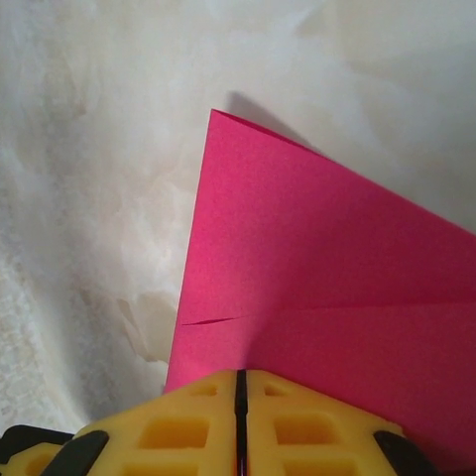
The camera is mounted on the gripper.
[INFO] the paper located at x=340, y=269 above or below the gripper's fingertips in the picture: Above.
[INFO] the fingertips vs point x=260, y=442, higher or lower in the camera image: Higher.
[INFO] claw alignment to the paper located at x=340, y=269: 17 millimetres right, 38 millimetres up.
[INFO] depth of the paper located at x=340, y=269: 70 millimetres.
